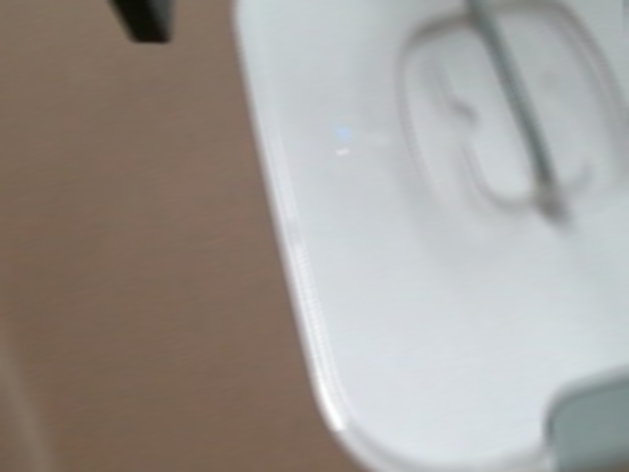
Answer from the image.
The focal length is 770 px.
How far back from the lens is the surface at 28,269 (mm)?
The depth is 573 mm.
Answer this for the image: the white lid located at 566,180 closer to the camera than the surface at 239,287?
Yes.
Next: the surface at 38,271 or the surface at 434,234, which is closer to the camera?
The nearer one is the surface at 434,234.
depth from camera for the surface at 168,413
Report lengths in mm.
500 mm.
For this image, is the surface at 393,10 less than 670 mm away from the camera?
Yes.
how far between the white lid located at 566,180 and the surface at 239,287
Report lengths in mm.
Straight line: 253 mm.
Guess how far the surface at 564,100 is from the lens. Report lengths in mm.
Its depth is about 356 mm.
